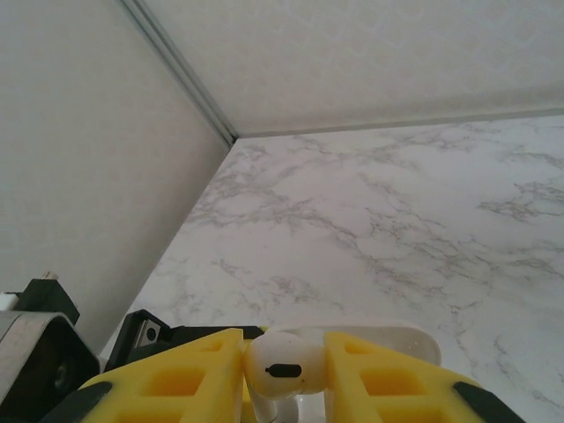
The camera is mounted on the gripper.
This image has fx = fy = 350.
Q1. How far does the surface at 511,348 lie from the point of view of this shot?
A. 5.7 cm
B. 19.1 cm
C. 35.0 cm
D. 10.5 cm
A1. C

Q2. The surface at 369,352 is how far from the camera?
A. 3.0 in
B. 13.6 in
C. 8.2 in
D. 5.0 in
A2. A

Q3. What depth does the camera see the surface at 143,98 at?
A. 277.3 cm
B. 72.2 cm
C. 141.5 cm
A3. B

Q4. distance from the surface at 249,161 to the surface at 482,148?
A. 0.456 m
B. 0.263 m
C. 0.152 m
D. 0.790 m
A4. A

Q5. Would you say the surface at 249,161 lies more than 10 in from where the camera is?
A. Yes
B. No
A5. A

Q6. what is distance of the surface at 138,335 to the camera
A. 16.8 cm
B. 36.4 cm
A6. A

